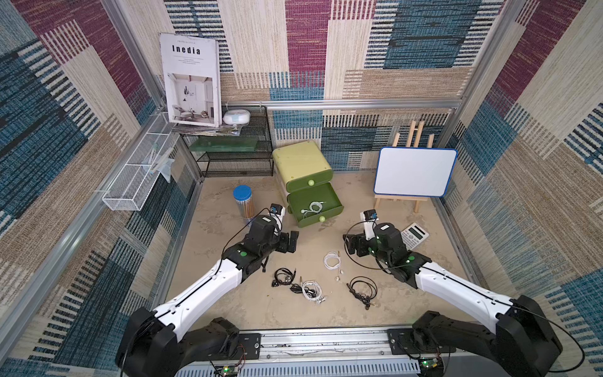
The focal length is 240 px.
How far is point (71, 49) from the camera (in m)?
0.590
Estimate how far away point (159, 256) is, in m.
0.926
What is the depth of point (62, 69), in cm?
56.7
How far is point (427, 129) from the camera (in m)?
1.089
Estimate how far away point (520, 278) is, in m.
0.741
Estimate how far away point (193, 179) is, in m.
1.237
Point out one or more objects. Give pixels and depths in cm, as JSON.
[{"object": "black earphones", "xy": [364, 288], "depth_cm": 86.7}, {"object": "green drawer cabinet", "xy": [304, 174], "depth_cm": 92.4}, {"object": "black wire shelf rack", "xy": [249, 153], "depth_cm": 116.5}, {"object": "blue framed whiteboard", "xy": [427, 172], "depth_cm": 96.4}, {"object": "Inedia magazine", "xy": [193, 63], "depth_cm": 77.2}, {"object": "white oval device", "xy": [236, 117], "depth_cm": 88.3}]
